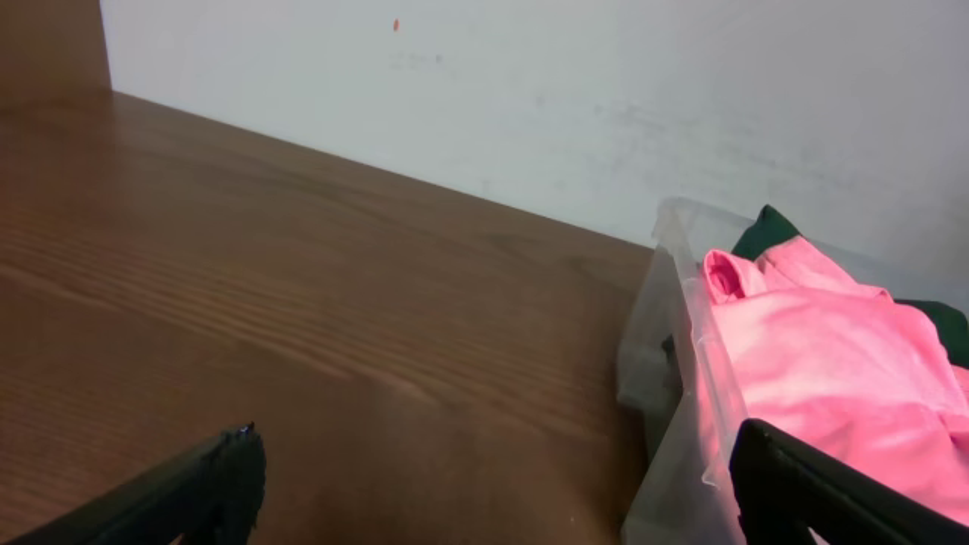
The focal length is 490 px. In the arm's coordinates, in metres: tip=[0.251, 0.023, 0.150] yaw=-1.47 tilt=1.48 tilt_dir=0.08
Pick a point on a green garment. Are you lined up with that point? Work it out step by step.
Green garment: pixel (772, 229)
Spot straight below the gripper: below the picture
Offset right in the picture: about 0.207 m
Offset up in the picture: about 0.236 m
Picture right, in the arm's axes = (cos(yaw), sin(yaw)) = (cos(-1.47), sin(-1.47)) = (0.101, -0.995)
Picture up, in the arm's axes = (-sin(yaw), cos(yaw)) = (0.995, 0.101)
Move = offset right * picture right + offset up * picture up = 0.207 * (0.101, -0.995) + 0.236 * (0.995, 0.101) = (0.256, -0.182) m
Goal = tip + move = (0.251, 0.023) + (0.256, -0.182) = (0.507, -0.159) m
Distance to move = sqrt(0.256^2 + (-0.182)^2) = 0.314 m
Lined up (within 0.02 m)? 0.314 >= 0.02, so no
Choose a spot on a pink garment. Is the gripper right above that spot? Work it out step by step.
Pink garment: pixel (842, 370)
Spot straight below the gripper: below the picture
Offset right in the picture: about 0.167 m
Offset up in the picture: about 0.095 m
Picture right, in the arm's axes = (cos(yaw), sin(yaw)) = (cos(-1.47), sin(-1.47)) = (0.101, -0.995)
Picture up, in the arm's axes = (-sin(yaw), cos(yaw)) = (0.995, 0.101)
Move = offset right * picture right + offset up * picture up = 0.167 * (0.101, -0.995) + 0.095 * (0.995, 0.101) = (0.111, -0.157) m
Goal = tip + move = (0.251, 0.023) + (0.111, -0.157) = (0.362, -0.134) m
Distance to move = sqrt(0.111^2 + (-0.157)^2) = 0.192 m
Lined up (within 0.02 m)? 0.192 >= 0.02, so no
